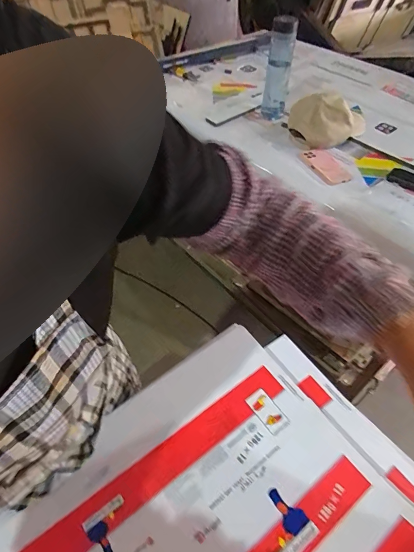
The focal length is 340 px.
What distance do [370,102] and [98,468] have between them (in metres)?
1.463

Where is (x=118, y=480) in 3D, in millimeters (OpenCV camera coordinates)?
(-118, 274, 459)

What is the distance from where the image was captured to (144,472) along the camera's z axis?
0.466 m

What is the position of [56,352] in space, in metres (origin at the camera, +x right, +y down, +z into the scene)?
(-0.103, 0.052, 0.234)

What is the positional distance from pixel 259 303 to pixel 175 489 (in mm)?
1170

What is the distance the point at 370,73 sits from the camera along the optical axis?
56.70 inches

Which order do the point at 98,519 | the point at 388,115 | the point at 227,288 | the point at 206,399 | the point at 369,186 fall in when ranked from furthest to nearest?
the point at 227,288 → the point at 388,115 → the point at 369,186 → the point at 206,399 → the point at 98,519

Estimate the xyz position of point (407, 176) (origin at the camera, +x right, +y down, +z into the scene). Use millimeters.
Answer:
(550, -273, 941)

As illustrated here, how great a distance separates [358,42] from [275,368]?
2600 mm

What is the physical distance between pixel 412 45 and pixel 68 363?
2814mm

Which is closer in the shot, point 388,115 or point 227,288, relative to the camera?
point 388,115

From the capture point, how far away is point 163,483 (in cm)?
46.0

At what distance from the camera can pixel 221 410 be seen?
51.7cm

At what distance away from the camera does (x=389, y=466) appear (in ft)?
1.610

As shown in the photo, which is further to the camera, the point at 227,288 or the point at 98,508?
the point at 227,288

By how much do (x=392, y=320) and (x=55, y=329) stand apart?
230 millimetres

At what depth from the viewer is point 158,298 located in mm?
1830

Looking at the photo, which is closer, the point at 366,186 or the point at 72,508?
the point at 72,508

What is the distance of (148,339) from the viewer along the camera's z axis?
167.9 centimetres

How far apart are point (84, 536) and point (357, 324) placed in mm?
416

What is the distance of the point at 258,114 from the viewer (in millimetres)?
1237

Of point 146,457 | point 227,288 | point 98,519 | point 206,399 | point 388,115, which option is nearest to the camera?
point 98,519

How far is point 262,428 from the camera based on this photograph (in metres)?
0.500
